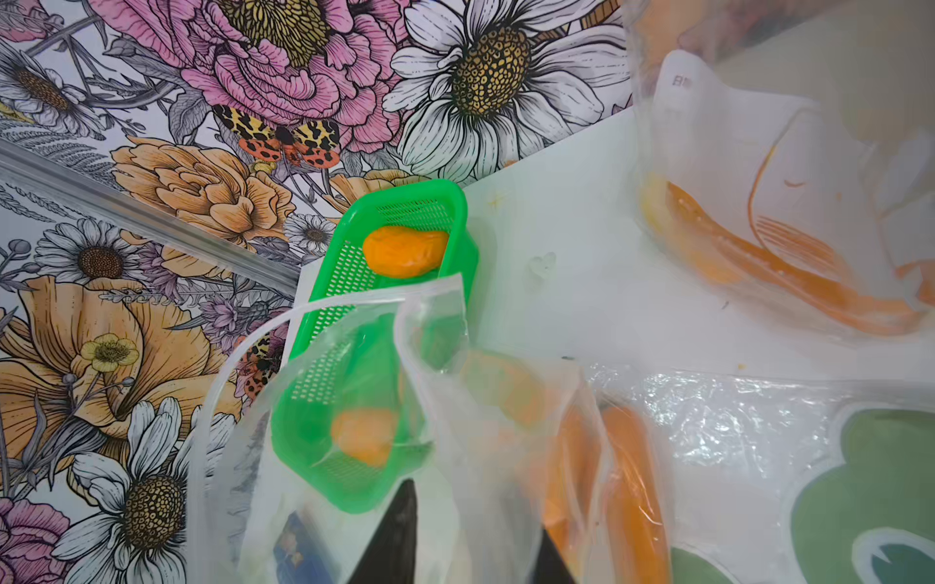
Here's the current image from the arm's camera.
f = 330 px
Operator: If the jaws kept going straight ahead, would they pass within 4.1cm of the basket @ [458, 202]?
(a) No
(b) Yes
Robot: b
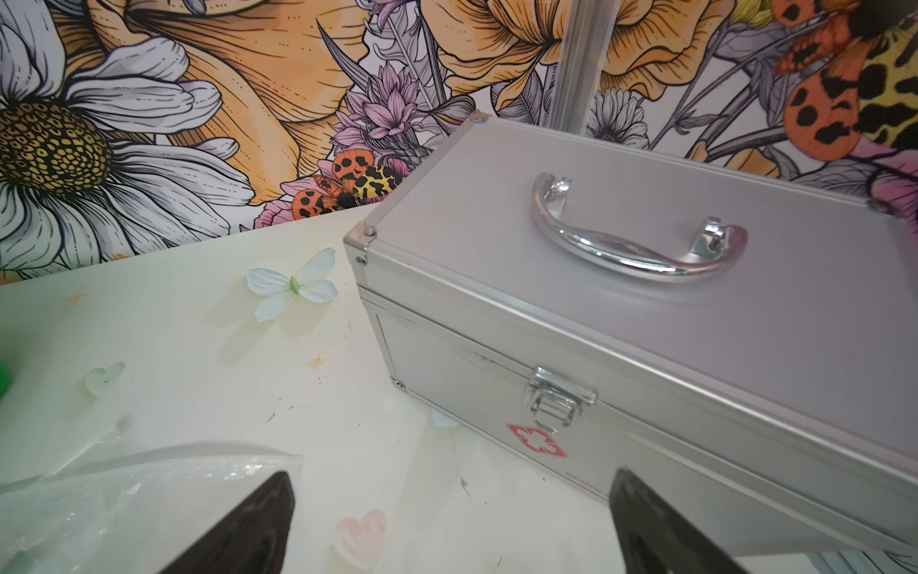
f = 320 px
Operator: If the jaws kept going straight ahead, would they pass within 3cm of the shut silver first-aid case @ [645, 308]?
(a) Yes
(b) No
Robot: b
